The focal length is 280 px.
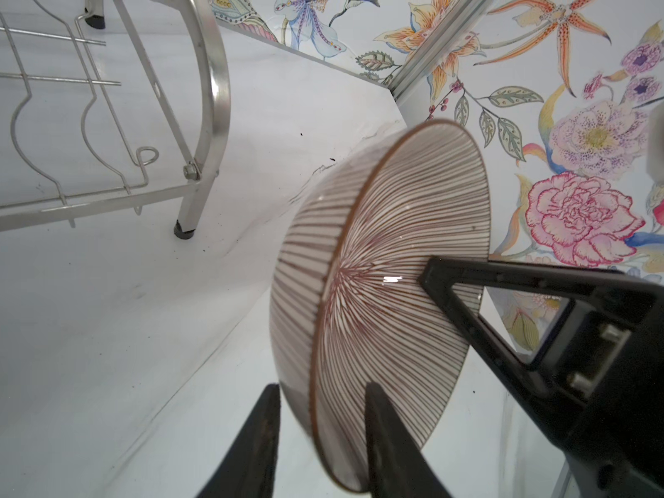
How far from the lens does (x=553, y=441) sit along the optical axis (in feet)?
0.365

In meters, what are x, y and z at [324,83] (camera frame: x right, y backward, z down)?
(-0.013, -0.479, -0.269)

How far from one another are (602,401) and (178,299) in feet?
0.818

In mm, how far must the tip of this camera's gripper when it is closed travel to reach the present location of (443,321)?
88

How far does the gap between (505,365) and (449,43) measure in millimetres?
670

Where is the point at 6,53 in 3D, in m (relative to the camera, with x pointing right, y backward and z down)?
(-0.264, -0.214, -0.149)

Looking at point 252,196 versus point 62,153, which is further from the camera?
point 252,196

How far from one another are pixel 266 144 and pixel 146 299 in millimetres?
216

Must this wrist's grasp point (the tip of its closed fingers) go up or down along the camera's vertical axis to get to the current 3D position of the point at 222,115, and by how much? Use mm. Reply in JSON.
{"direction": "up", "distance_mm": 119}

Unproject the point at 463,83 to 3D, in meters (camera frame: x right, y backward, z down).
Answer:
(0.273, -0.583, -0.323)

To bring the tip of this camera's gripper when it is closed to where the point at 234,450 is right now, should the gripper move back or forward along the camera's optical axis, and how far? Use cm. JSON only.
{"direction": "back", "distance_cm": 2.9}

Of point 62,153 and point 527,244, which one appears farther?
point 527,244

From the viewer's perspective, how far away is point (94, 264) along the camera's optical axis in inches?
7.78

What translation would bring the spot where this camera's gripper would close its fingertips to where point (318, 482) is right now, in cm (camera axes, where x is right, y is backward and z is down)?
(-0.7, -13.7, 12.9)

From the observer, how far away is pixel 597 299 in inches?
4.19

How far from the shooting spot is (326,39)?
52.6 cm

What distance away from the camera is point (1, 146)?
190 mm

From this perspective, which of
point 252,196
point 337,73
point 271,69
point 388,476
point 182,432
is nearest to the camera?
point 388,476

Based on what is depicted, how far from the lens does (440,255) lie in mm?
143

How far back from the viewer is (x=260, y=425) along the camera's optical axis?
7.4cm

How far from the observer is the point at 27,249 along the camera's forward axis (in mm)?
179

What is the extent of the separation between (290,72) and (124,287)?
0.378 m

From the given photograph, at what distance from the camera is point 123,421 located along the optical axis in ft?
0.581

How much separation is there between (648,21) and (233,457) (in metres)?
0.665

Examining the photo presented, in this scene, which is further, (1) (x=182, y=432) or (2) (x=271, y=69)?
(2) (x=271, y=69)

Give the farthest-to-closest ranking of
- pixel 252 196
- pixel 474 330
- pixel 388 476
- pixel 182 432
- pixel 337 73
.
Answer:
1. pixel 337 73
2. pixel 252 196
3. pixel 182 432
4. pixel 474 330
5. pixel 388 476

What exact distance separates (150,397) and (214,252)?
11.3 cm
